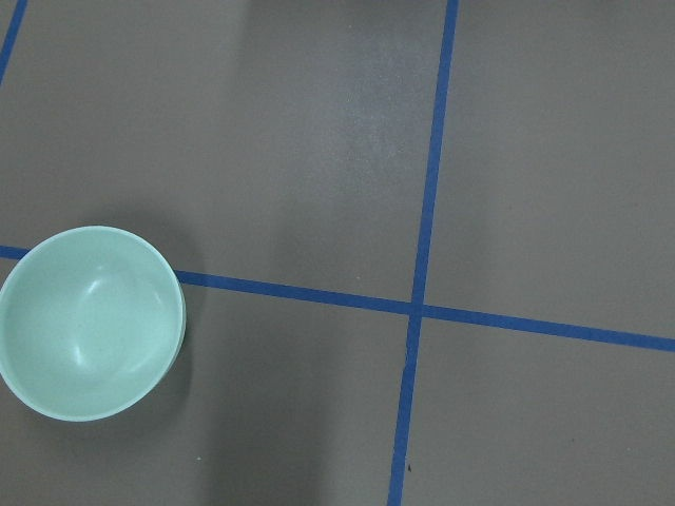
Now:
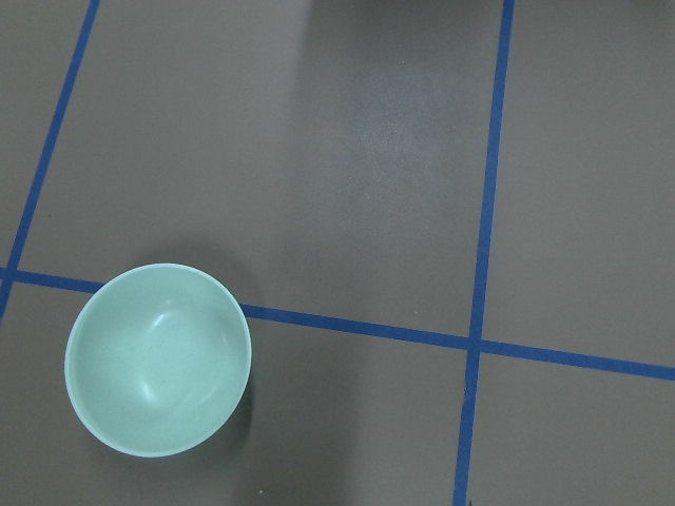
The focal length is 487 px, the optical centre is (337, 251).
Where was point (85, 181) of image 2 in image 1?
[20, 145]
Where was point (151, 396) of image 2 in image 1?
[85, 364]
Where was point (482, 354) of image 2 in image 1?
[424, 319]
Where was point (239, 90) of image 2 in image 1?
[182, 52]
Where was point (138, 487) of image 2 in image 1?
[72, 456]
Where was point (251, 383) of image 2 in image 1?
[189, 349]
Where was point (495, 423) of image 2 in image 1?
[435, 387]
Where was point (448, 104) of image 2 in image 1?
[395, 69]
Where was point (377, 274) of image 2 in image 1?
[319, 240]
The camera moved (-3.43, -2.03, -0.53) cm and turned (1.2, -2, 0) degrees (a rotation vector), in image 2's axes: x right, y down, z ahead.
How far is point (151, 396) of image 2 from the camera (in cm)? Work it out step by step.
Match in image 1: (85, 364)
Lens distortion: small
Without the rotation = (85, 364) rotated by (-1.2, 2, 0) degrees = (105, 373)
Parallax in x = 105 − 151 = -46 px
Pixels from centre = 105 − 337 = -232 px
Depth = (focal length × move right − pixels from centre × move ahead) ÷ parallax = (487 × (-3.43) − (-232) × (-0.53)) ÷ (-46) = (-1670.41 − 122.96) ÷ (-46) = -1793.37 ÷ (-46) = 39.0 cm
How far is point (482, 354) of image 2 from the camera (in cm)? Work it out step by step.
Match in image 1: (424, 319)
Lens distortion: small
Without the rotation = (424, 319) rotated by (-1.2, 2, 0) degrees = (442, 330)
Parallax in x = 442 − 482 = -40 px
Pixels from centre = 442 − 337 = 105 px
Depth = (focal length × move right − pixels from centre × move ahead) ÷ parallax = (487 × (-3.43) − 105 × (-0.53)) ÷ (-40) = (-1670.41 − (-55.65)) ÷ (-40) = -1614.76 ÷ (-40) = 40.4 cm
